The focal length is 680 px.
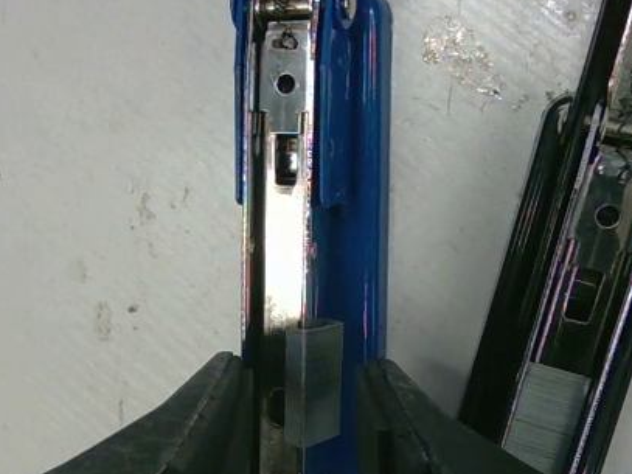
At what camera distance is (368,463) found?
12.7 cm

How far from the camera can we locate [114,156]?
7.43 inches

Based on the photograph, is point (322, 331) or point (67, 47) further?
point (67, 47)

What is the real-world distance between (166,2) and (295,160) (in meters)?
0.07

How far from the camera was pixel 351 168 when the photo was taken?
152 mm

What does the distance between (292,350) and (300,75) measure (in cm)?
5.6

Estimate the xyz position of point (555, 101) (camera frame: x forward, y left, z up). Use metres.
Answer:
(0.146, -0.051, 0.029)

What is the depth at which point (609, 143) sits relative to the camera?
0.12m

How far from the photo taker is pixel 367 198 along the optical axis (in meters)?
0.15

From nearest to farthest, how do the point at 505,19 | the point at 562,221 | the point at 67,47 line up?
the point at 562,221, the point at 505,19, the point at 67,47

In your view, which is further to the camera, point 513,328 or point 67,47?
point 67,47

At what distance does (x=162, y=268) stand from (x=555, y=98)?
110mm

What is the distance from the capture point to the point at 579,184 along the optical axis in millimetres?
124

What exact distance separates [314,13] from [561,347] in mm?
83

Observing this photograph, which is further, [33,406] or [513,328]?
[33,406]

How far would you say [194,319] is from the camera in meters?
0.19

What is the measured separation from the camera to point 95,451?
0.09 metres

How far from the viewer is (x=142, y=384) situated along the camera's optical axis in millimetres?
197

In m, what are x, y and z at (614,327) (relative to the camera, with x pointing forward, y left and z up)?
(0.127, -0.057, -0.017)

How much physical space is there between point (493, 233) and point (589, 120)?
1.61 inches

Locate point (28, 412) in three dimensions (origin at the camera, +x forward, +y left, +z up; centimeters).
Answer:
(21.2, 9.2, -5.6)

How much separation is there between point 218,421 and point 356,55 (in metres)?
0.09

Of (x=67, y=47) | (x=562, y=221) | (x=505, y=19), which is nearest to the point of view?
(x=562, y=221)
